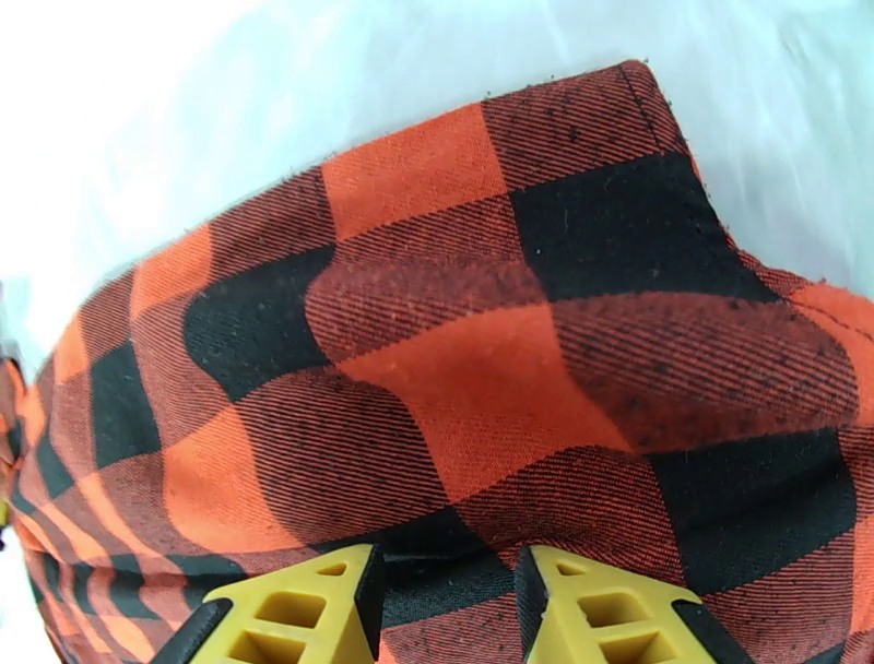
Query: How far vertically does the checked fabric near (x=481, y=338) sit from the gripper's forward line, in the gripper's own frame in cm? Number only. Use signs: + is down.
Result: -4.6
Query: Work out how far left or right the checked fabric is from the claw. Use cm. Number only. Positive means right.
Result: 0.4
